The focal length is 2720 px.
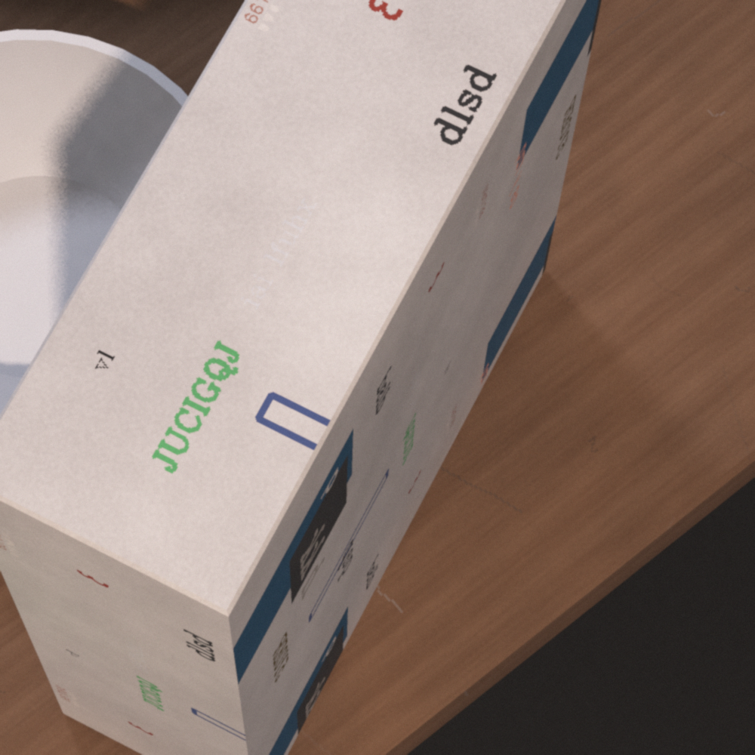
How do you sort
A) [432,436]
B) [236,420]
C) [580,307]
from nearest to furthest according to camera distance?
1. [236,420]
2. [432,436]
3. [580,307]

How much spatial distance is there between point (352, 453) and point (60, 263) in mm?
209

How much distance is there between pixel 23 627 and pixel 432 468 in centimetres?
11.5

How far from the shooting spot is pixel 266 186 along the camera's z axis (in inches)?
20.79

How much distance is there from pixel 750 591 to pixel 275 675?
1070 mm

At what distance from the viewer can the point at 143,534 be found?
19.88 inches

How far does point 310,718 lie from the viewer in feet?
2.321

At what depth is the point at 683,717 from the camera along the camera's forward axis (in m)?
1.618

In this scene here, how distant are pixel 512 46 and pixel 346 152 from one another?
4.0 cm

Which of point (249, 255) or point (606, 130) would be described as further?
point (606, 130)

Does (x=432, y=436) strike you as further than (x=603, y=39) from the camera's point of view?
No

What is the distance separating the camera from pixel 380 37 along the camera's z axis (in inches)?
21.21

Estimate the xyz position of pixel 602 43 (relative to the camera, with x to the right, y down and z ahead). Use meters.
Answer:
(0.064, -0.095, 0.772)

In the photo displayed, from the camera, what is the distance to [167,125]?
72.9 cm

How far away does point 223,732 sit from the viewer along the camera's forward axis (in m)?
0.614

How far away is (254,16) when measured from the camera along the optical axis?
54.0 centimetres

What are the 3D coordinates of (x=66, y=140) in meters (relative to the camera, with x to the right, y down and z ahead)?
(-0.085, -0.065, 0.746)

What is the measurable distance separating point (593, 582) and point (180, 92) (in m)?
0.169

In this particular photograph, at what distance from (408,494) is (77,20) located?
0.592 ft

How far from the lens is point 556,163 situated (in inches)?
25.91

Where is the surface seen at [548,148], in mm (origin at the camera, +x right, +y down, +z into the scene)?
(39, -53, 629)

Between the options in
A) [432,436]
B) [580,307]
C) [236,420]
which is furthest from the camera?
[580,307]
